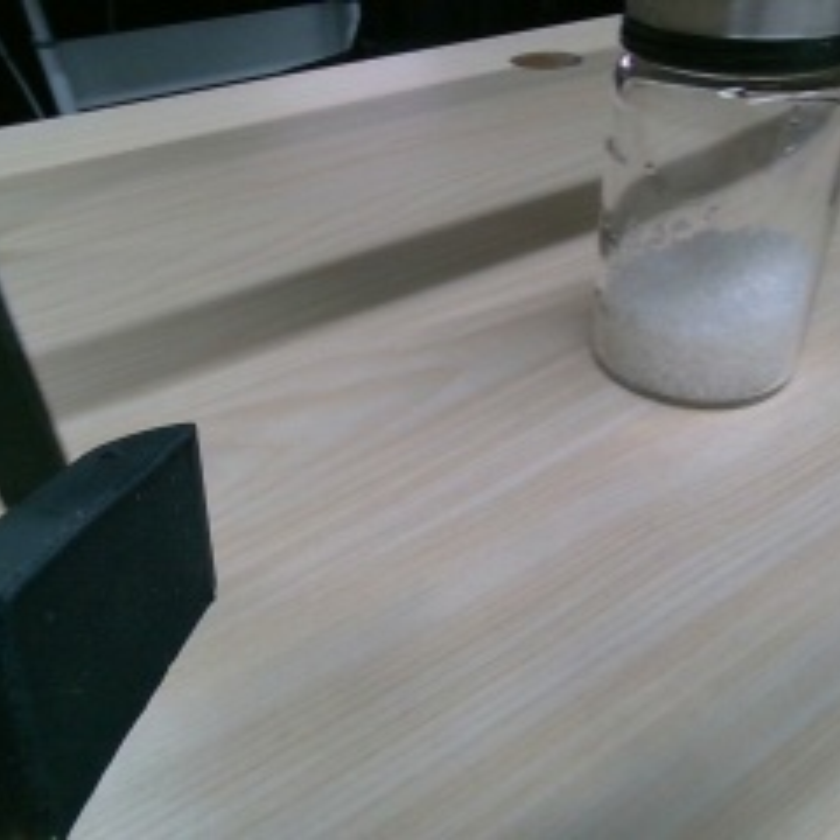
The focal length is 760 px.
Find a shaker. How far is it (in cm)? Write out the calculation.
Pixel: (722, 229)
Endpoints: (605, 184), (838, 210)
Apparent size = sqrt((838 - 605)**2 + (210 - 184)**2) = 234 px
Physical size ~ 6.7 cm
Depth = focal length * physical size / apparent size = 760 * 6.7 / 234 = 21.8 cm
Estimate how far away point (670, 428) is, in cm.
23.0
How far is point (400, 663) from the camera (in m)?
0.165
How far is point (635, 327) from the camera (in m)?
0.237
